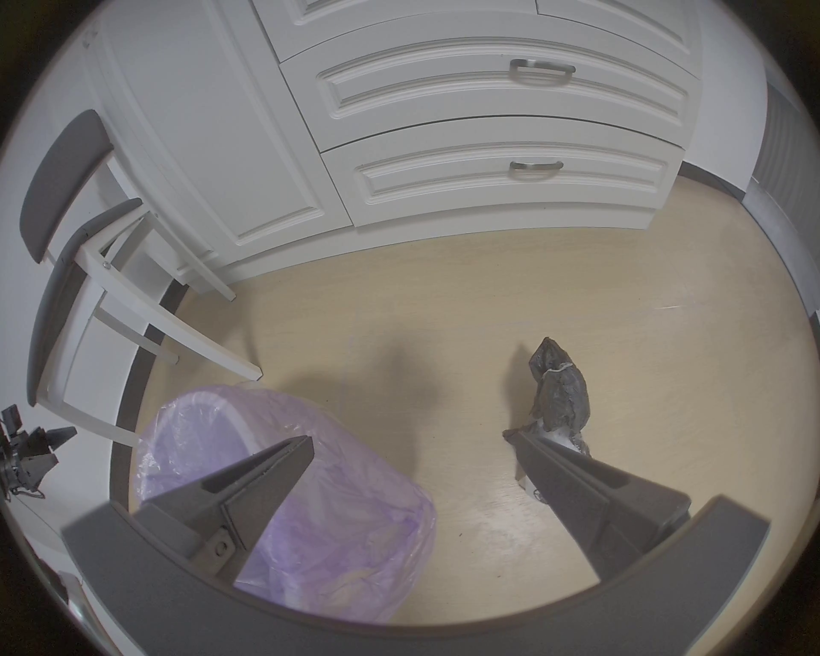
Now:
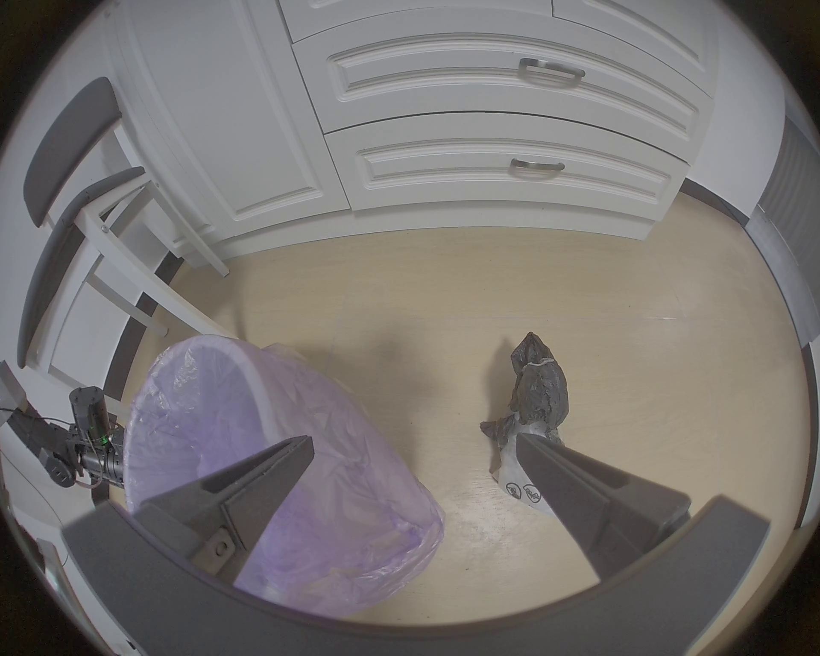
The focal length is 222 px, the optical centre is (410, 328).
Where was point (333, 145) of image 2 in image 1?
[330, 163]
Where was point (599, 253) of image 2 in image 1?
[604, 247]
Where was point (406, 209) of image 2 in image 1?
[408, 221]
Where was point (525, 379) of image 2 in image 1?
[546, 386]
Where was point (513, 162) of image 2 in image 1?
[511, 165]
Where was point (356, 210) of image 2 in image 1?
[358, 226]
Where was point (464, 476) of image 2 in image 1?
[490, 486]
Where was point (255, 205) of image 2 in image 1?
[257, 228]
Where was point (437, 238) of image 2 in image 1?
[442, 248]
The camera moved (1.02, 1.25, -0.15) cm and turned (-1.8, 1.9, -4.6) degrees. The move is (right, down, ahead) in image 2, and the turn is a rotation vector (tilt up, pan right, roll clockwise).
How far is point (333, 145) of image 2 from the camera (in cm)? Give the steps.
In image 1: (330, 163)
Lens distortion: too large to triangulate
Depth by eye ≈ 33.6 cm
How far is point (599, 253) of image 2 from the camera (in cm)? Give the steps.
In image 1: (604, 247)
Lens distortion: too large to triangulate
Depth by eye ≈ 41.9 cm
